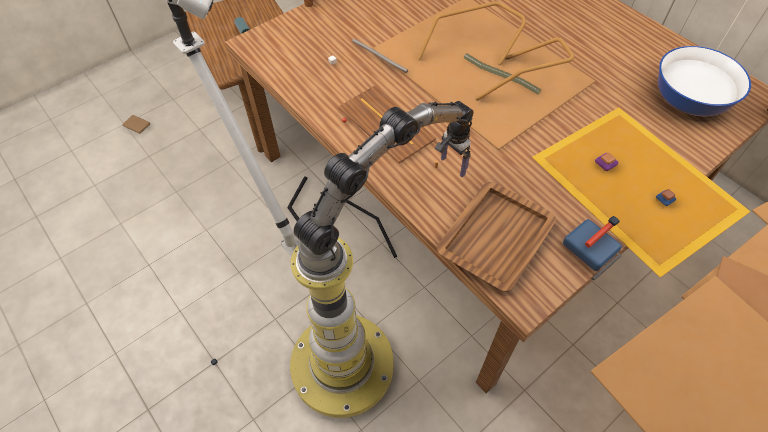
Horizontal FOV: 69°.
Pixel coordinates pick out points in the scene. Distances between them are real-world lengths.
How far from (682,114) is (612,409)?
1.169 metres

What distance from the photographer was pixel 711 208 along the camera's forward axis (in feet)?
6.055

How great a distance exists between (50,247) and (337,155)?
1.953 m

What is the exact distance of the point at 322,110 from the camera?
2.118 meters

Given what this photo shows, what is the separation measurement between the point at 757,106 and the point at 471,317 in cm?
138.0

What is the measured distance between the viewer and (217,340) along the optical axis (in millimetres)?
2360

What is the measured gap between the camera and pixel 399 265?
8.395 ft

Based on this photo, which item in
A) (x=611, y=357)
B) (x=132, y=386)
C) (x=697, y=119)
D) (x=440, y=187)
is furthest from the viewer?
(x=132, y=386)

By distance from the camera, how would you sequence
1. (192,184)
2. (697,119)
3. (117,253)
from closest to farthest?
(697,119) → (117,253) → (192,184)

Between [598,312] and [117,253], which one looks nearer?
[598,312]

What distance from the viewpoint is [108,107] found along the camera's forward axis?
3.140 metres

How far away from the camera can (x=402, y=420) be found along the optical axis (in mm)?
2171

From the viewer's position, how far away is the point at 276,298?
2.469 metres

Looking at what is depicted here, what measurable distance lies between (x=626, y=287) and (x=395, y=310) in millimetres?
1040

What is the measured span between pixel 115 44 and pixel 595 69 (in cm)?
271.5

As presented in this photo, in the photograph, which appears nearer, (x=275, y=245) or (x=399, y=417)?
(x=399, y=417)

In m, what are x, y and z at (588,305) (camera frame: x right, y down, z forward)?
(0.897, 0.392, 2.441)

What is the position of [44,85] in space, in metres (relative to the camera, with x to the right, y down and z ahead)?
(-1.953, -0.751, 3.202)

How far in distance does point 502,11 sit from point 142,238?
196.1 centimetres

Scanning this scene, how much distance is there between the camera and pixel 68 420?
217.9cm

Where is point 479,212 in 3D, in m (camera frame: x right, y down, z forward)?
(0.316, -0.012, 1.844)

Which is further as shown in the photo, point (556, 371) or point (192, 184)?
point (192, 184)

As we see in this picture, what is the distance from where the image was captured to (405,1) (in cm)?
249.6
